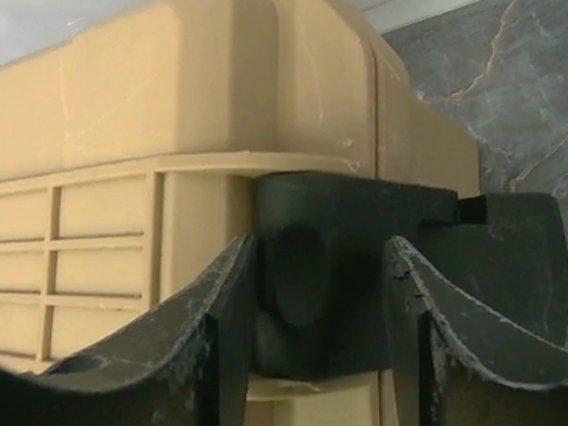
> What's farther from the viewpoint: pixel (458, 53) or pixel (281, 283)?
Pixel (458, 53), I'd say.
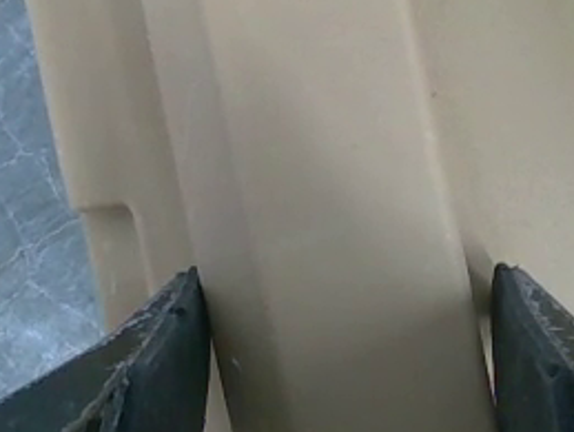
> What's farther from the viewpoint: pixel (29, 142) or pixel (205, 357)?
Pixel (29, 142), I'd say.
